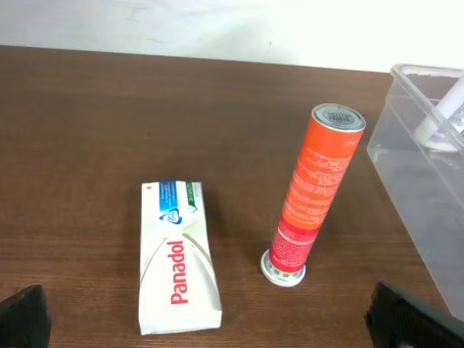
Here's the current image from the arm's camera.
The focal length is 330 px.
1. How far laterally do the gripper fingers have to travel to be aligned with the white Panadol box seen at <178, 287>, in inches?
0.8 in left
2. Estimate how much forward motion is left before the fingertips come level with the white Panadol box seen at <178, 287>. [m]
about 0.090 m
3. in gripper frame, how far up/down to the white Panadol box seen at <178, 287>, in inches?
3.1 in down
